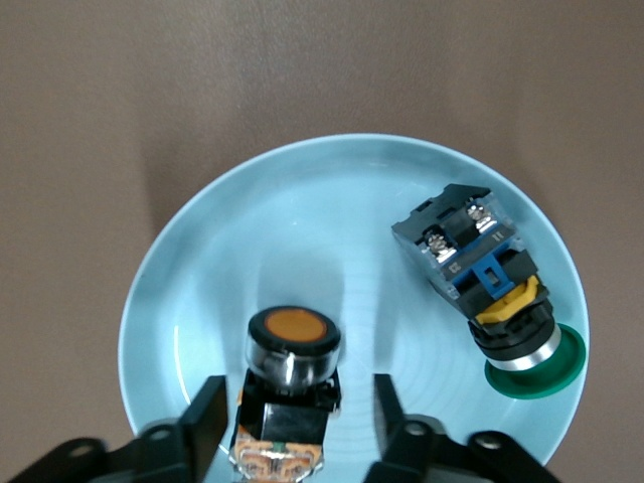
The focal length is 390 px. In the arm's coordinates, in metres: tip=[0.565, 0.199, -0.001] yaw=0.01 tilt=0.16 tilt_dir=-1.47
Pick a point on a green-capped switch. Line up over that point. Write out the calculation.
Green-capped switch: pixel (488, 287)
Spot straight below the gripper: (300, 393)
Error right in the image ~ 0.065 m
Error up in the image ~ 0.054 m
Image right, in the arm's axes = (cos(yaw), sin(yaw)) = (cos(0.01), sin(0.01)) = (1.000, 0.010)
Image up, in the arm's axes = (-sin(yaw), cos(yaw)) = (-0.010, 1.000)
Move = error right * image right + error up * image up = 0.065 * (1.000, 0.010) + 0.054 * (-0.010, 1.000) = (0.064, 0.055) m
Target = tip + move = (0.565, 0.199) + (0.064, 0.055) = (0.629, 0.254) m
Length of the move = sqrt(0.064**2 + 0.055**2) = 0.084 m
Already lined up (within 0.02 m)? 0.084 >= 0.02, so no
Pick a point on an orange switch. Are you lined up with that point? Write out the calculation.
Orange switch: pixel (287, 386)
Spot straight below the gripper: (300, 393)
Error right in the image ~ -0.004 m
Error up in the image ~ 0.015 m
Image right, in the arm's axes = (cos(yaw), sin(yaw)) = (cos(0.01), sin(0.01)) = (1.000, 0.010)
Image up, in the arm's axes = (-sin(yaw), cos(yaw)) = (-0.010, 1.000)
Move = error right * image right + error up * image up = -0.004 * (1.000, 0.010) + 0.015 * (-0.010, 1.000) = (-0.004, 0.015) m
Target = tip + move = (0.565, 0.199) + (-0.004, 0.015) = (0.561, 0.214) m
Length of the move = sqrt((-0.004)**2 + 0.015**2) = 0.016 m
Lined up (within 0.02 m)? 0.016 < 0.02, so yes
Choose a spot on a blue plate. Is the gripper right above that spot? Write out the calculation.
Blue plate: pixel (332, 243)
Spot straight below the gripper: (300, 393)
Error right in the image ~ 0.015 m
Error up in the image ~ 0.063 m
Image right, in the arm's axes = (cos(yaw), sin(yaw)) = (cos(0.01), sin(0.01)) = (1.000, 0.010)
Image up, in the arm's axes = (-sin(yaw), cos(yaw)) = (-0.010, 1.000)
Move = error right * image right + error up * image up = 0.015 * (1.000, 0.010) + 0.063 * (-0.010, 1.000) = (0.014, 0.063) m
Target = tip + move = (0.565, 0.199) + (0.014, 0.063) = (0.579, 0.262) m
Length of the move = sqrt(0.014**2 + 0.063**2) = 0.065 m
Lined up (within 0.02 m)? 0.065 >= 0.02, so no
